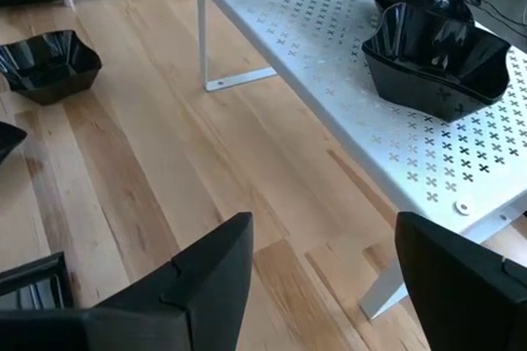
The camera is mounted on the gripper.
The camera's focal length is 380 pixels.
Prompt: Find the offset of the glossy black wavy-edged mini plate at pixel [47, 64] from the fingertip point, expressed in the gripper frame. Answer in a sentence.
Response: In the end effector's own frame, reaching the glossy black wavy-edged mini plate at pixel [47, 64] takes a move of 28.0 cm left, 1.3 cm up and 31.9 cm forward.

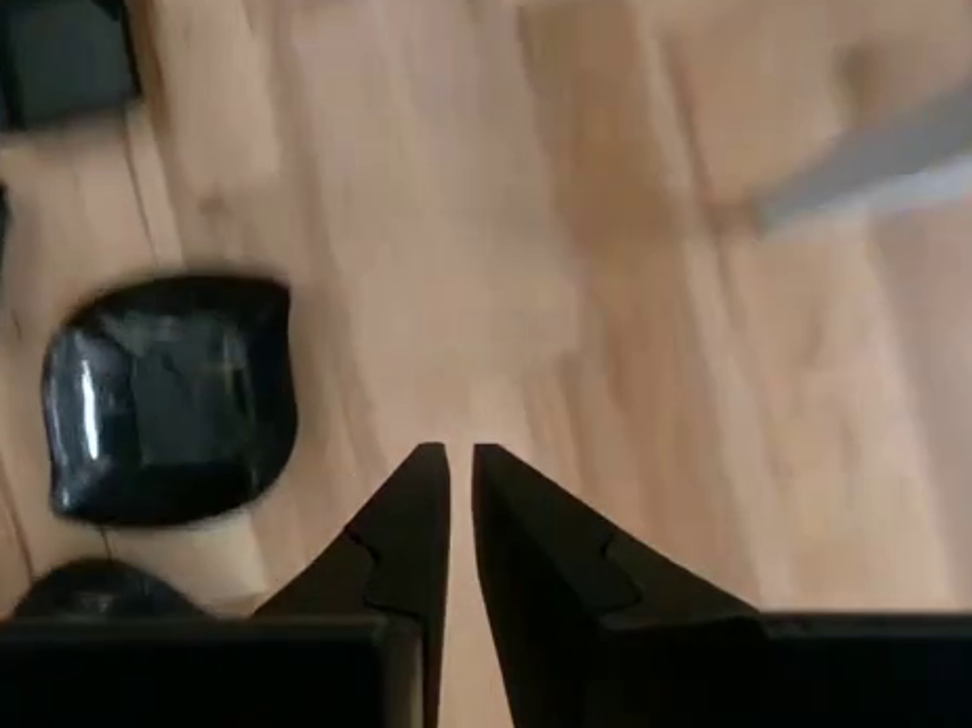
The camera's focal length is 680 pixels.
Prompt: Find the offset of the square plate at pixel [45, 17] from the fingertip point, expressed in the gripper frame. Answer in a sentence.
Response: In the end effector's own frame, reaching the square plate at pixel [45, 17] takes a move of 14.2 cm left, 8.4 cm up and 17.9 cm forward.

